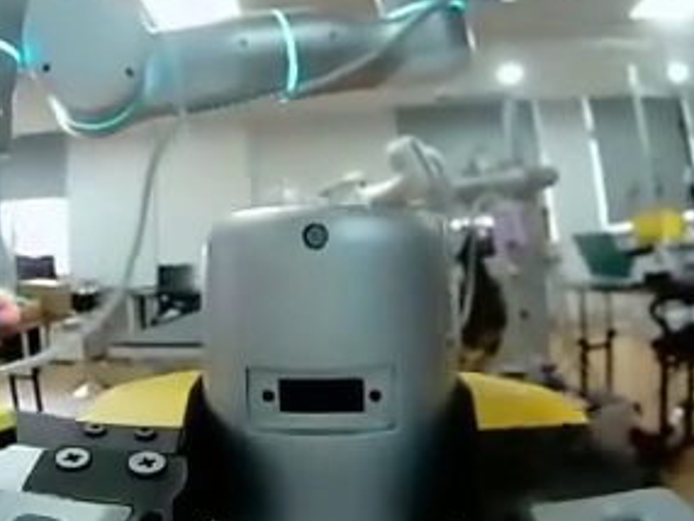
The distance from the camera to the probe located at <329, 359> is 0.08 m.
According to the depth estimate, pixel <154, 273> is 4.59 m from the camera.
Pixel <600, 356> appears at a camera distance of 2.62 m.
